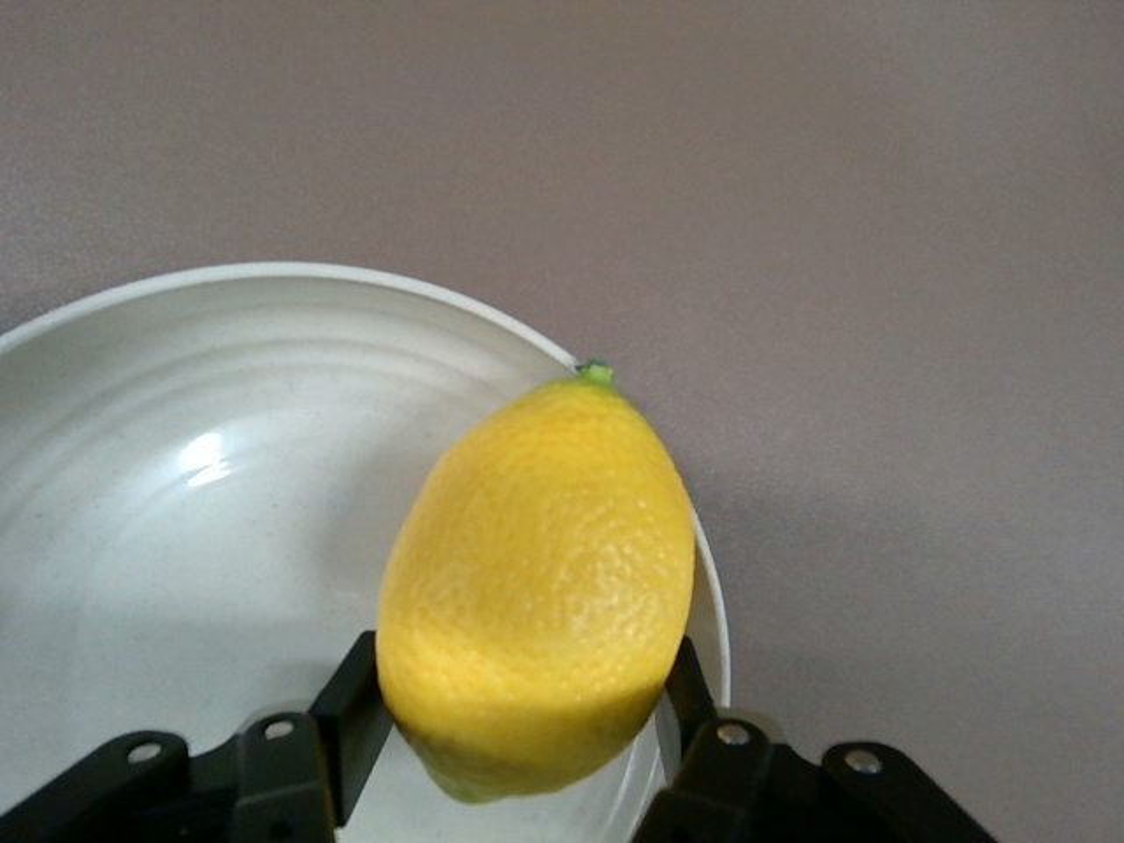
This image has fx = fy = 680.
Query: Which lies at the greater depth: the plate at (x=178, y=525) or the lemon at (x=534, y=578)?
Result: The plate
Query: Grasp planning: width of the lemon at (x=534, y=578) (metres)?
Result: 0.069 m
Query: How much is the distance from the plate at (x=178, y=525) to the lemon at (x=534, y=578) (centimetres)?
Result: 8.6 cm
